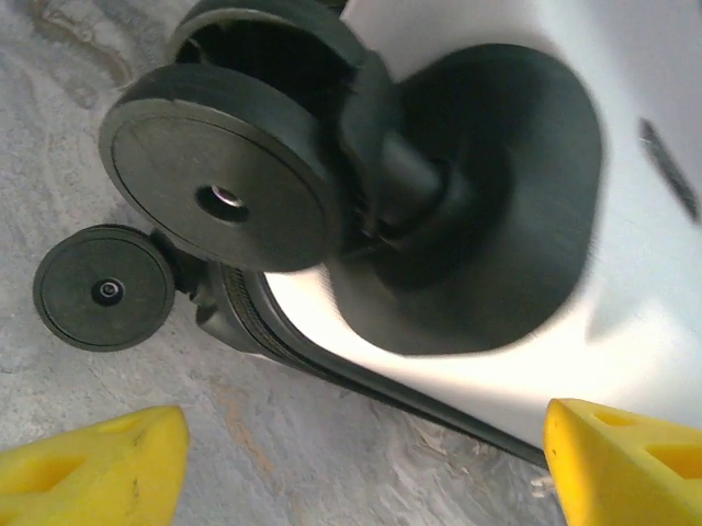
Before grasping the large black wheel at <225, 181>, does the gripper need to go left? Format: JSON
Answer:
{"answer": true}
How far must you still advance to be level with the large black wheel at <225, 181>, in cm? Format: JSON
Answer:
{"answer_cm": 2.1}
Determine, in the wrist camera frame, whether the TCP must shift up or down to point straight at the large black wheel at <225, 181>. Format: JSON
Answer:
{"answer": "up"}
